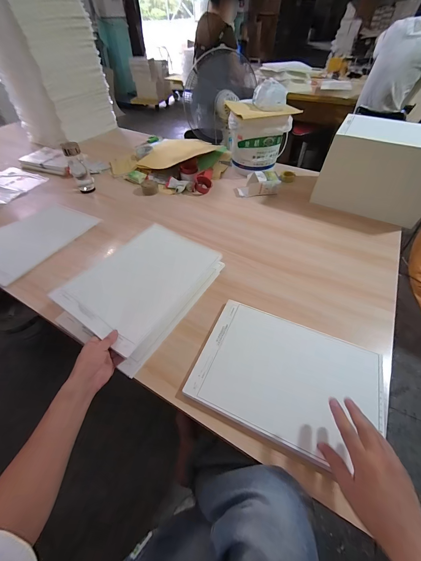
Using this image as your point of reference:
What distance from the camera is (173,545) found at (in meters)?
0.446

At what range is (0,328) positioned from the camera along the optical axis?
1185 mm

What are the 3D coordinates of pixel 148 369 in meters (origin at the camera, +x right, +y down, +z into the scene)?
(-0.140, 0.201, 0.527)

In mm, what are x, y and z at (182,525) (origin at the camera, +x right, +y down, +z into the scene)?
(-57, 500, 479)

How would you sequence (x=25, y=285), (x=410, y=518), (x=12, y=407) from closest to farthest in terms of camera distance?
(x=410, y=518) → (x=25, y=285) → (x=12, y=407)

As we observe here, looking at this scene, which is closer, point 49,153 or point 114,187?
point 114,187

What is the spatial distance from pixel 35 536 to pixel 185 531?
27.8 centimetres

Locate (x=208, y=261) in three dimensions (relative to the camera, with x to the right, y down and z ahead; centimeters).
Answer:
(-0.4, -5.2, 64.6)

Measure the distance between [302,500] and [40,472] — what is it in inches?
15.75

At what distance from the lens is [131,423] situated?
1151 millimetres

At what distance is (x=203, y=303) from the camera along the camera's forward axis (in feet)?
2.289

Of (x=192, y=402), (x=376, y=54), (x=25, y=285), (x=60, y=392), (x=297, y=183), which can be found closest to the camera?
(x=60, y=392)

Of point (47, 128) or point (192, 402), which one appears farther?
point (47, 128)

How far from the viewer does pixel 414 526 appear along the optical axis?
0.280 m

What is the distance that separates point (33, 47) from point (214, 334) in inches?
56.27

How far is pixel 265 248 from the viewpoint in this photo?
76.8cm

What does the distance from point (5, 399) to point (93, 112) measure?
1.694m

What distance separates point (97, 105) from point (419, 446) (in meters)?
2.365

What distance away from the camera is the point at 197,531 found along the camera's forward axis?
1.485 ft

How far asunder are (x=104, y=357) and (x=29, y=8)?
4.777ft

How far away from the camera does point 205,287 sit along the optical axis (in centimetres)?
64.1

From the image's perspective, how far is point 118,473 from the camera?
107.0 centimetres
